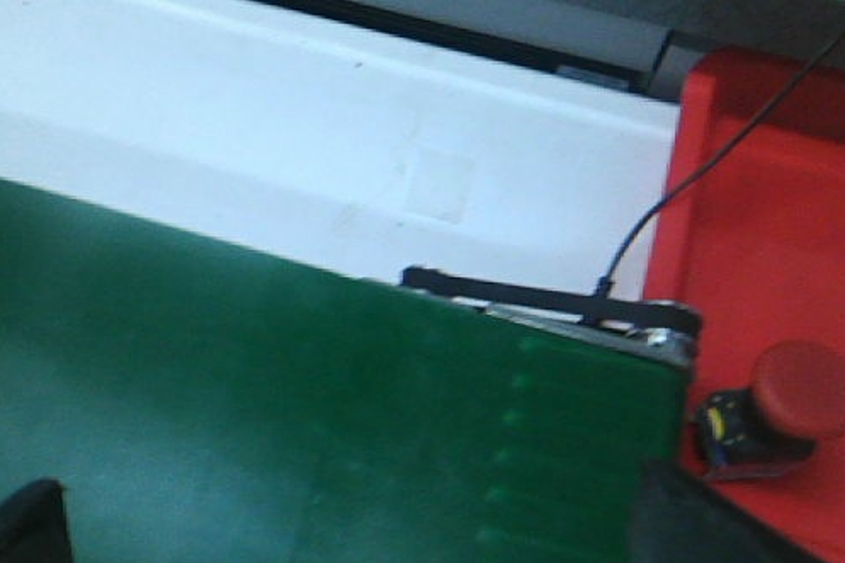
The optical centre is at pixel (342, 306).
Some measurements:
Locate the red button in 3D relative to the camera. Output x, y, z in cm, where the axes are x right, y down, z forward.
(16.3, 2.8, 29.6)

